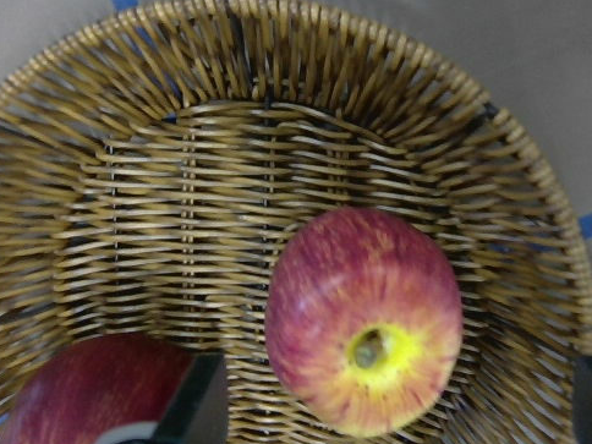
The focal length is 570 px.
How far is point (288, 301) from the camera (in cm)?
19.5
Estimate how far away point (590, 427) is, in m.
0.13
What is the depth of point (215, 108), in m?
0.23
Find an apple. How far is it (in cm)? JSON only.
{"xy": [363, 313], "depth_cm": 18.6}
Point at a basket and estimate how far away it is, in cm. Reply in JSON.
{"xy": [135, 177], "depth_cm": 23.9}
